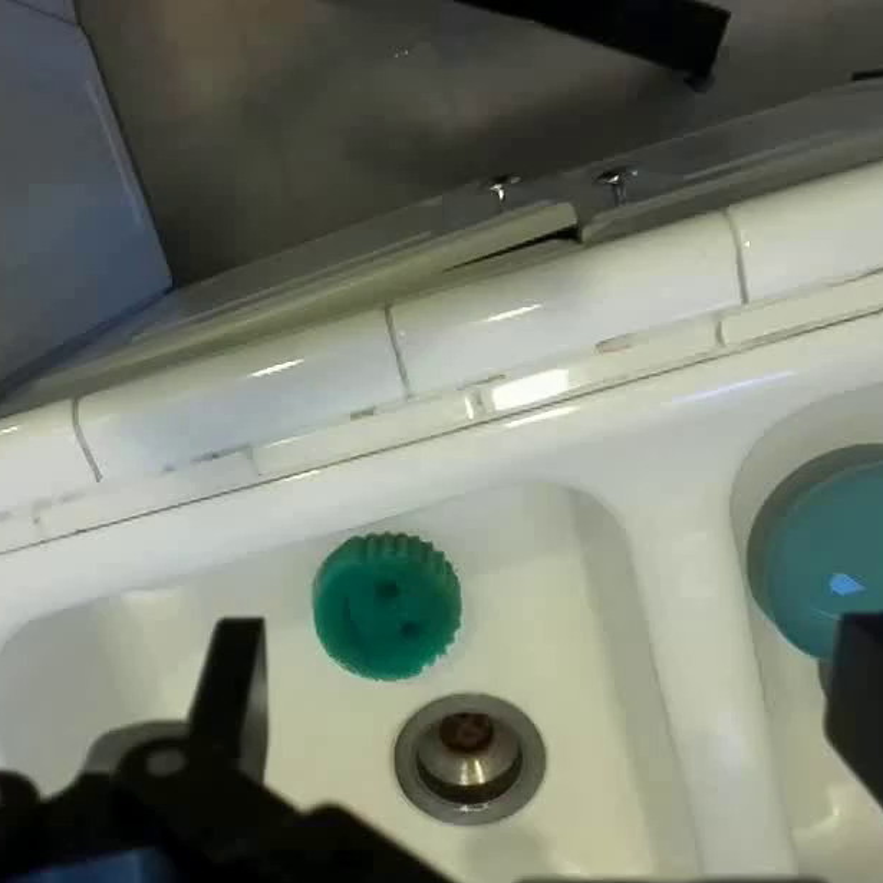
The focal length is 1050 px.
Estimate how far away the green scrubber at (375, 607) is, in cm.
70.5
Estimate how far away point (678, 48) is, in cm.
110.0
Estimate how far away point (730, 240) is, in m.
0.460
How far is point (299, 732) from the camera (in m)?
0.788
